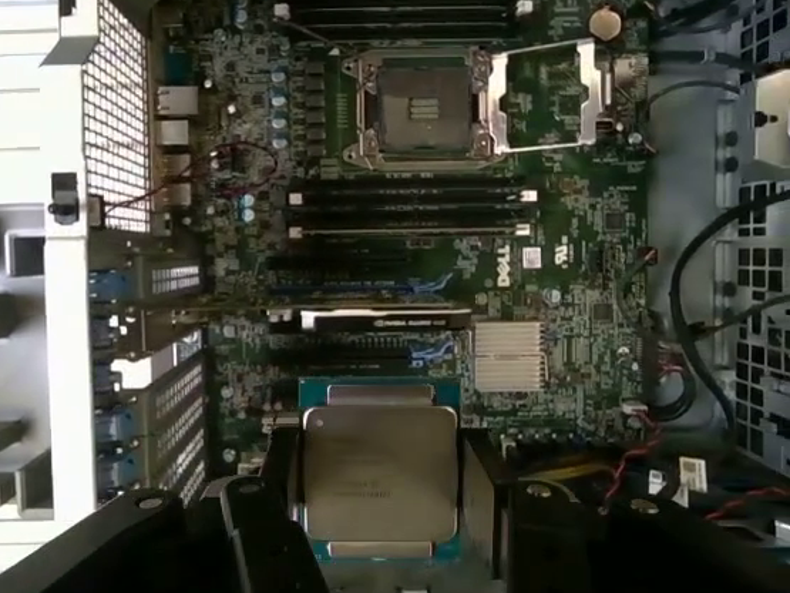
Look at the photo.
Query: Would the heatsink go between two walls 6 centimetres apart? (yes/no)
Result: yes
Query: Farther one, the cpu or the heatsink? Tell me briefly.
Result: The heatsink is deeper.
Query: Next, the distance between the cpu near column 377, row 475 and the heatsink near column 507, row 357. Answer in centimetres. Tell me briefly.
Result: That's roughly 22.6 centimetres.
